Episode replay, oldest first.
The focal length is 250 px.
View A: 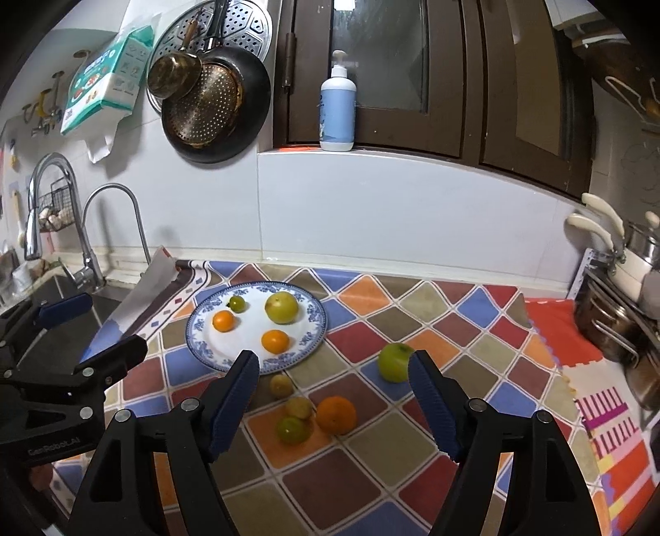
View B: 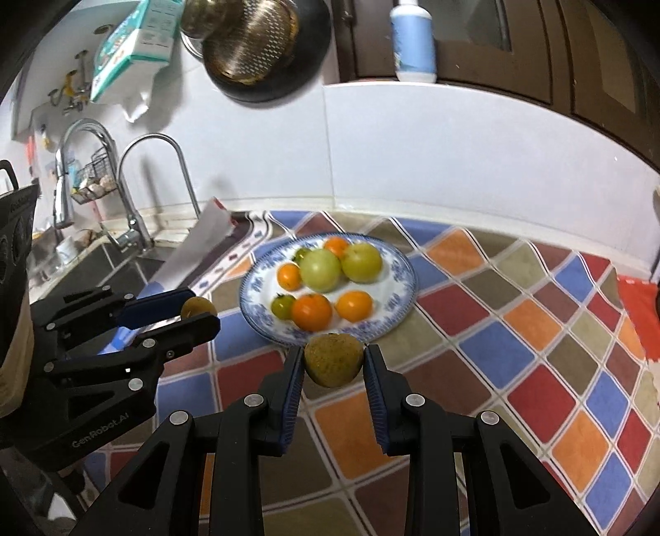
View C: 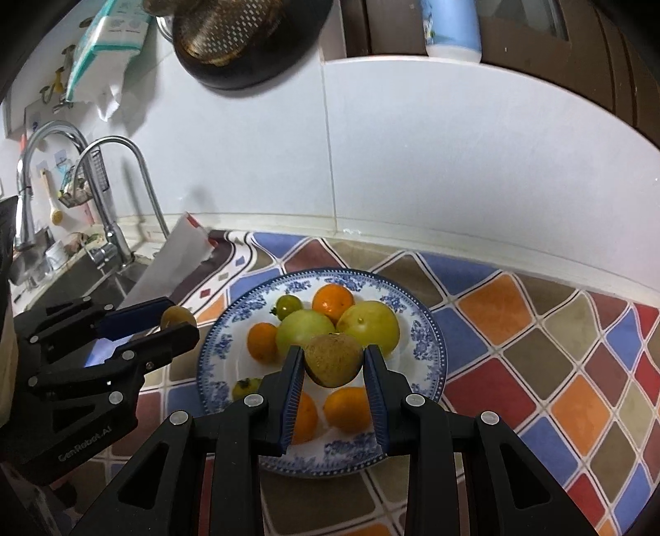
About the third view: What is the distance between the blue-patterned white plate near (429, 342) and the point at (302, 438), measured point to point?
~13 cm
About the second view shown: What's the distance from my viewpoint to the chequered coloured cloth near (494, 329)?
~23 cm
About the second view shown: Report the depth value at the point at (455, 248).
~33 cm
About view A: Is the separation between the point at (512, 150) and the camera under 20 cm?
Nope
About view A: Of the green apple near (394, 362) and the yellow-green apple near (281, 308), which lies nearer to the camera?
The green apple
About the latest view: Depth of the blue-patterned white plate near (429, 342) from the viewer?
~20 cm
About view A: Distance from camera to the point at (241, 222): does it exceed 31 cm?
Yep
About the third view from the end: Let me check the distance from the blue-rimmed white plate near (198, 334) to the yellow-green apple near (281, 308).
~13 cm
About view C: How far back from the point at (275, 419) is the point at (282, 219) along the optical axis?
~25 cm
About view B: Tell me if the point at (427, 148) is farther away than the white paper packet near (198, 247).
Nope
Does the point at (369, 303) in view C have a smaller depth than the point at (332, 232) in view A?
Yep
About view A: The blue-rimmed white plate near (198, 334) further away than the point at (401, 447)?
Yep
